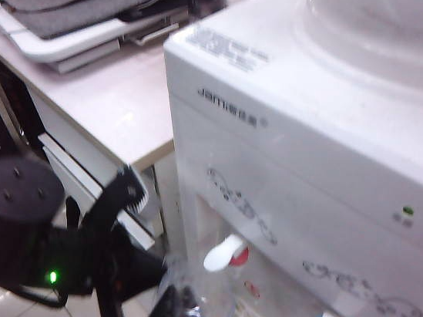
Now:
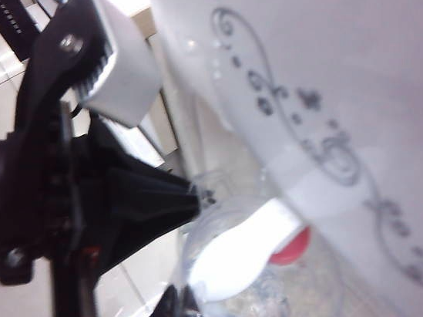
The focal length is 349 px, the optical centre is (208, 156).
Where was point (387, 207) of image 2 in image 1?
[262, 222]
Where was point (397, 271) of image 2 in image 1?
[270, 244]
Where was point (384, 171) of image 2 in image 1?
[258, 212]
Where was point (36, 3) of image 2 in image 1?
[46, 133]
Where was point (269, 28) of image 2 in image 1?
[226, 176]
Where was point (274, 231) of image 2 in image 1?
[233, 245]
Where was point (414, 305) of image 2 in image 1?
[276, 255]
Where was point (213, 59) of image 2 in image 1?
[207, 182]
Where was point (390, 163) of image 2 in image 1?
[259, 209]
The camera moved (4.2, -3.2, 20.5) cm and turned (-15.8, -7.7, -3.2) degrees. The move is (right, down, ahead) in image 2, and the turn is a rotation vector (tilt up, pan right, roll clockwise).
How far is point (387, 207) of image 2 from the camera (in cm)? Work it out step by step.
Match in image 1: (262, 222)
Lens distortion: small
Corrected for the turn = (262, 222) rotated by (15.8, 7.7, 3.2) degrees = (309, 130)
Disparity in x = 309 - 387 = -78 px
Pixels from centre = 309 - 208 = 101 px
Depth = (focal length * move right - pixels from centre * move ahead) / disparity = (349 * 4.2 - 101 * 20.5) / (-78) = (1465.8 - 2070.5) / (-78) = -604.7 / (-78) = 7.8 cm
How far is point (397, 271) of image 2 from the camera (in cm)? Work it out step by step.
Match in image 1: (270, 244)
Lens distortion: small
Corrected for the turn = (270, 244) rotated by (15.8, 7.7, 3.2) degrees = (315, 152)
Disparity in y = 152 - 271 = -119 px
Pixels from centre = 152 - 156 = -4 px
Depth = (focal length * move down - pixels from centre * move ahead) / disparity = (349 * (-3.2) - (-4) * 20.5) / (-119) = (-1116.8 - (-82)) / (-119) = -1034.8 / (-119) = 8.7 cm
